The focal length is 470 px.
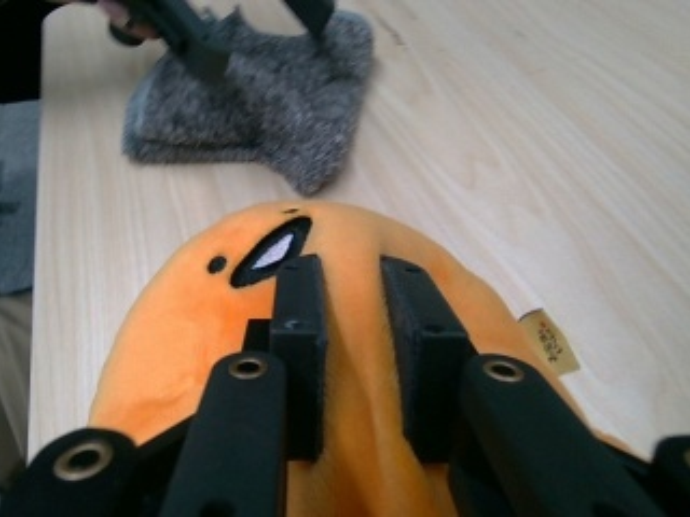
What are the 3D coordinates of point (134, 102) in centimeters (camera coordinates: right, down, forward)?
(-12.9, -9.6, 27.5)

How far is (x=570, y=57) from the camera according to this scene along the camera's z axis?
331mm

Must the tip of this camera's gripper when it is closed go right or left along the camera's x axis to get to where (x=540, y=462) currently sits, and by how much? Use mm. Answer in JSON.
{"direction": "right", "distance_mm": 23}

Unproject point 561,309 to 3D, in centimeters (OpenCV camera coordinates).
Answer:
(9.5, 2.3, 21.7)

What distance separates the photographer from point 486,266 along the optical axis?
0.760 ft

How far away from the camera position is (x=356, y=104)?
291 millimetres

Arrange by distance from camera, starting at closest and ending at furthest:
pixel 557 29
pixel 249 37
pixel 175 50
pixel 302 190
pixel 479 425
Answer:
pixel 479 425 < pixel 175 50 < pixel 302 190 < pixel 249 37 < pixel 557 29

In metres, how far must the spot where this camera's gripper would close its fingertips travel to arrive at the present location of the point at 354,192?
0.16

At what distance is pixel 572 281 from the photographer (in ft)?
0.74

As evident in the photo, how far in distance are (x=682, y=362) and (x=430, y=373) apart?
0.18 meters

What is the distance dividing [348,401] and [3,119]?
178.0 cm

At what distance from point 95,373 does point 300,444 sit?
0.17 meters

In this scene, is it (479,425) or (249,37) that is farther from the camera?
(249,37)

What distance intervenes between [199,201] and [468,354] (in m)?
0.22

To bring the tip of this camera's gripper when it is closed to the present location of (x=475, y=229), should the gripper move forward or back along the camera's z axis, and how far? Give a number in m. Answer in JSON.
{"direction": "forward", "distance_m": 0.132}

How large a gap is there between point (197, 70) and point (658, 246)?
9.17 inches

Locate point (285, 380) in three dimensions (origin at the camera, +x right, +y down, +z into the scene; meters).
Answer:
(-0.009, 0.017, 0.066)

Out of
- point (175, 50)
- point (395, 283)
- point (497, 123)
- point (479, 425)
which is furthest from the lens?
point (497, 123)

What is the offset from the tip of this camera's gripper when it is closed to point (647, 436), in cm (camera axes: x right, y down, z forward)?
(11.4, 6.0, 7.2)

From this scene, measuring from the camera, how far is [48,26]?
39.1 cm

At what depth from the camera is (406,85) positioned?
0.32 meters

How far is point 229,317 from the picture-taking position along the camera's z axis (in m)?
0.10

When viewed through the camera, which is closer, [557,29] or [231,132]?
[231,132]

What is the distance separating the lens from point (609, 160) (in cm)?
27.2

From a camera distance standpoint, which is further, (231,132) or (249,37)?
(249,37)

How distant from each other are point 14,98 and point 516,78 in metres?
1.32

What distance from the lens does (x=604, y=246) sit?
23.7 centimetres
